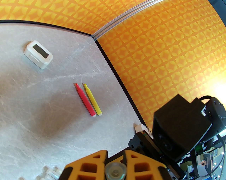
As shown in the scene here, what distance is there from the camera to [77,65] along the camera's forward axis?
42.8 centimetres

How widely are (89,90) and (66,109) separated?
0.12 meters

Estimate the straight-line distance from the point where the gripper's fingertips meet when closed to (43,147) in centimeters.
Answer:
18.6

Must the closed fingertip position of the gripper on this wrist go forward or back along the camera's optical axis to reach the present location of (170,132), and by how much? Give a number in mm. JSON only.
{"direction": "back", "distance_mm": 20}

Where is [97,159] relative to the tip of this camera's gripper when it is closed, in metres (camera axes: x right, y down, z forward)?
(-0.005, -0.002, -0.020)

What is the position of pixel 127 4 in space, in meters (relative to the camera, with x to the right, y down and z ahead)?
(0.088, -0.527, 0.526)

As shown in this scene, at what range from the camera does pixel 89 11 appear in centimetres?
45.6

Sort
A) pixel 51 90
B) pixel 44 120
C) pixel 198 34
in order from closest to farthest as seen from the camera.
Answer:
pixel 44 120 < pixel 51 90 < pixel 198 34

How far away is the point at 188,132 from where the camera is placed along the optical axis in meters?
0.07

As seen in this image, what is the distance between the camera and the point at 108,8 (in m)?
0.50

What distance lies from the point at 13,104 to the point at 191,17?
0.93 m

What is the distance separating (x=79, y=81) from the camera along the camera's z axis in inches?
15.73

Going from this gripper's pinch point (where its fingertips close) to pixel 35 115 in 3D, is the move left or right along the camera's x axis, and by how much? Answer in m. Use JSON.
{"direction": "left", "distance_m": 0.163}

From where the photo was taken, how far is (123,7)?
1.786 feet

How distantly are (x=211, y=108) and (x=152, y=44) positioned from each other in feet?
2.05

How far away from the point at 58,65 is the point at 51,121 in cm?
18.5

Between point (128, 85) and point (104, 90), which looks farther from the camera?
point (128, 85)

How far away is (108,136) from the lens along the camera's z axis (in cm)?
39.7

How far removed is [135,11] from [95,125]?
688 millimetres

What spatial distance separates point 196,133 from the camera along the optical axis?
64 mm

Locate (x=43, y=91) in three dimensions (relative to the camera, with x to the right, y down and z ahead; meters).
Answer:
(-0.173, -0.009, 0.259)

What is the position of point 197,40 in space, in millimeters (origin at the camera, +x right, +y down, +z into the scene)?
(532, -339, 522)

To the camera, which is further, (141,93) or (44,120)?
(141,93)

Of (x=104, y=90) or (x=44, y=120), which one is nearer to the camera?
(x=44, y=120)

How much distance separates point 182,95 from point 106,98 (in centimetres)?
50.0

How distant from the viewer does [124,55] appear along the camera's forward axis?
0.72 meters

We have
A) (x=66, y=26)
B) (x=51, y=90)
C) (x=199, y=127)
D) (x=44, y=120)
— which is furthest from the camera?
(x=66, y=26)
